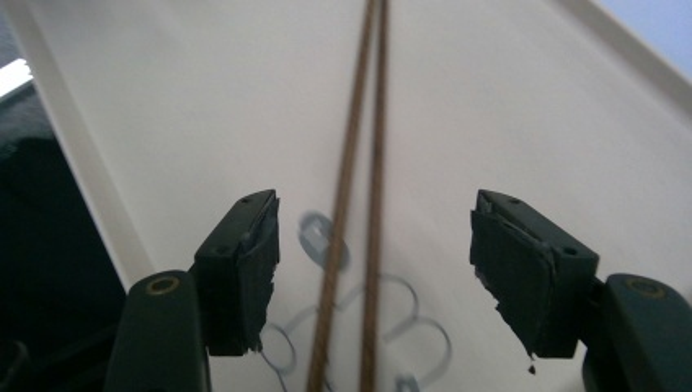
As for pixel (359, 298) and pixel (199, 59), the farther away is pixel (199, 59).
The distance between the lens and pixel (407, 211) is 17.0 cm.
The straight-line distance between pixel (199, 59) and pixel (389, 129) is 11.9 cm.
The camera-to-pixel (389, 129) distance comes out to 18.2 cm.
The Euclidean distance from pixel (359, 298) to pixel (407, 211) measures 4.6 cm.
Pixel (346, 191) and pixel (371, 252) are 3.2 cm apart.
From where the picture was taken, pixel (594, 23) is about 18.3 cm away.
